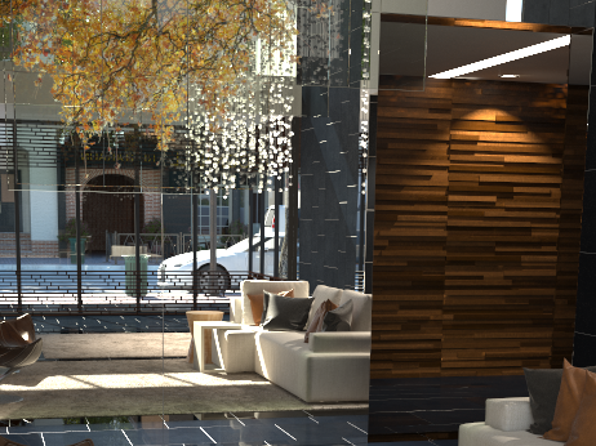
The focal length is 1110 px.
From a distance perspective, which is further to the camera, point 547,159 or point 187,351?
point 547,159

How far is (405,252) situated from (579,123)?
9.71 feet

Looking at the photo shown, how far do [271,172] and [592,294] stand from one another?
7.77ft

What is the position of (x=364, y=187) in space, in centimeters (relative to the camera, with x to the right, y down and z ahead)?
(43, -21, 743)

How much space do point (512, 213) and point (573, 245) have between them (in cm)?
297

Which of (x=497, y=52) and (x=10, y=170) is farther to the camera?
(x=497, y=52)

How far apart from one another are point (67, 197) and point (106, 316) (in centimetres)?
76

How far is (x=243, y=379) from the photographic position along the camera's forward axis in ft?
23.7

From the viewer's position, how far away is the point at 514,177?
1092 cm

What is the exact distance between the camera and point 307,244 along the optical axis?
7.33m

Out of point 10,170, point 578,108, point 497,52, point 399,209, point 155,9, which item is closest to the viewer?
point 155,9

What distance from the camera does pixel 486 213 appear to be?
1084 cm

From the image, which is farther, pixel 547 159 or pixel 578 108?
pixel 547 159

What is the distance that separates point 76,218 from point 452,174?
4.77m

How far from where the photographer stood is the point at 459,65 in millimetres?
9843

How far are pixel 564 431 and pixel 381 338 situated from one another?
5162 millimetres

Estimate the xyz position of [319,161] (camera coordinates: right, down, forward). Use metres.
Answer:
(0.14, -0.37, 7.34)

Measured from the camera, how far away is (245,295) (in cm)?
722

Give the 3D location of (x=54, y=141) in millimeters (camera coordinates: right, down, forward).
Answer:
(-1271, -411, 5990)

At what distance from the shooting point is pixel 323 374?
290 inches

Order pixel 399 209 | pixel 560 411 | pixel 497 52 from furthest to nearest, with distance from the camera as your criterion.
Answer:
pixel 399 209, pixel 497 52, pixel 560 411

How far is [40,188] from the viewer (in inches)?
270

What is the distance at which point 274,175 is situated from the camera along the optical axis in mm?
7266
